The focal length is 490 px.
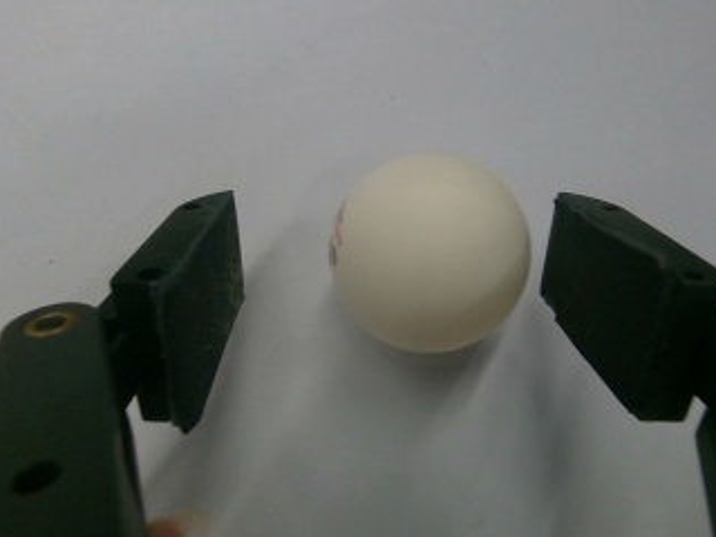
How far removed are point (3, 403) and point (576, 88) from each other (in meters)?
0.168

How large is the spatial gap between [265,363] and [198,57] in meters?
0.095

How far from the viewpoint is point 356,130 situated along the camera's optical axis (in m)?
0.137

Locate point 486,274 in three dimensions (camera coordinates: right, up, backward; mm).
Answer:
(22, -1, -82)

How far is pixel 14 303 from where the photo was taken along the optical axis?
0.103 meters

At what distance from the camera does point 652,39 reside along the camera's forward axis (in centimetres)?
17.4

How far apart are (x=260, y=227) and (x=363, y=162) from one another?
0.034 metres

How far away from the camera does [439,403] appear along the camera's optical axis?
0.105 meters

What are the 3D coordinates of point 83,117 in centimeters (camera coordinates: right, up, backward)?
(-7.2, 4.0, -12.7)

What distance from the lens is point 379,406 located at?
0.103 m

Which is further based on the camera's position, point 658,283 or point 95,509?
point 658,283

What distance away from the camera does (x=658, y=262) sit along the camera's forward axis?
2.76 inches

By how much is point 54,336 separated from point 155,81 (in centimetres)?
9.5

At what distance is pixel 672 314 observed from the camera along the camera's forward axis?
0.226 feet

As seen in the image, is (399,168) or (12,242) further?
(12,242)

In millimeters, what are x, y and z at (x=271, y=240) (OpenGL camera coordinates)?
(-21, 7, -118)

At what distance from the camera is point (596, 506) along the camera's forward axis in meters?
0.099

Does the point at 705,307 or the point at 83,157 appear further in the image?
the point at 83,157

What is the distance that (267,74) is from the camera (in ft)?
0.468

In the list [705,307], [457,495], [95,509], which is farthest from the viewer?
[457,495]

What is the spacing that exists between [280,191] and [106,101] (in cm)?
5.5

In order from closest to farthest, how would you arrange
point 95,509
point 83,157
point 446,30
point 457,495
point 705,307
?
point 95,509 → point 705,307 → point 457,495 → point 83,157 → point 446,30

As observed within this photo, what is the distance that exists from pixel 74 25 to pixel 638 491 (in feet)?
0.625
